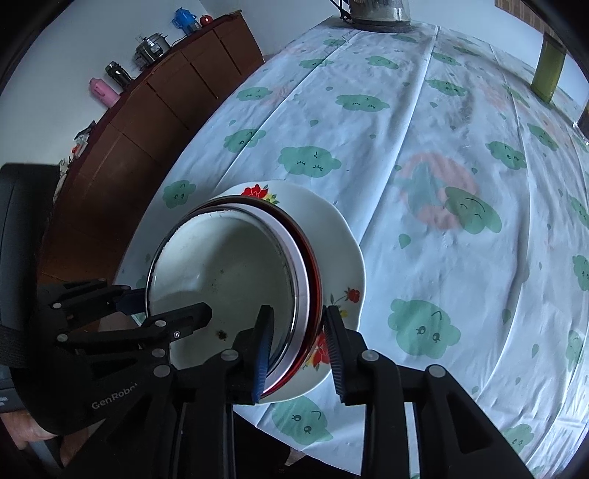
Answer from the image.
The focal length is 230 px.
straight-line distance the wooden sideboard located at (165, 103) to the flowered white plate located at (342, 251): 191.4 centimeters
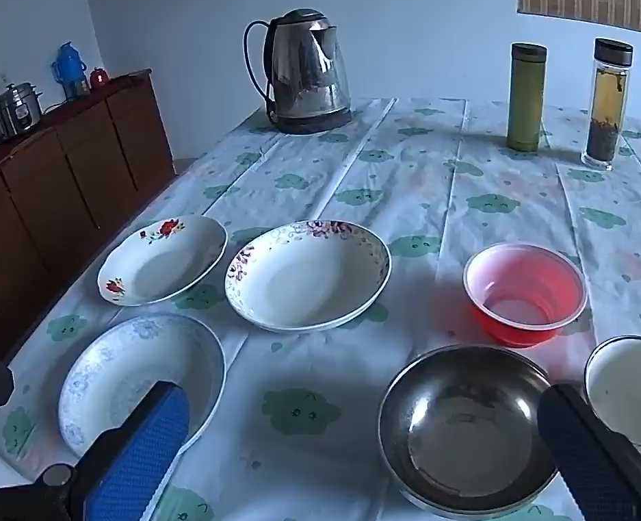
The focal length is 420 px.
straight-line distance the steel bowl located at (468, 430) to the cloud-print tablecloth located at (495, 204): 34.8 centimeters
